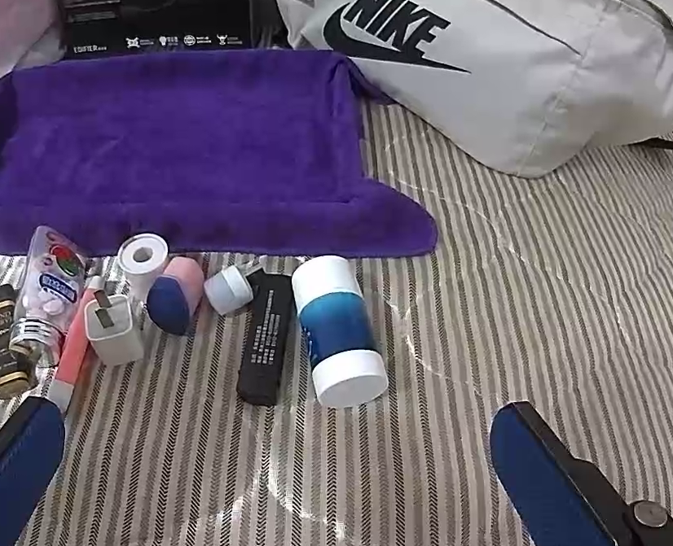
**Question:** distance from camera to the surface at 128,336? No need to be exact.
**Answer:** About 9 inches

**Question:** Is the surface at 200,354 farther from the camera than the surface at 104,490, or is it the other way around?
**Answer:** The surface at 200,354

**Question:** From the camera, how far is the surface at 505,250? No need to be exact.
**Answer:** About 13 inches

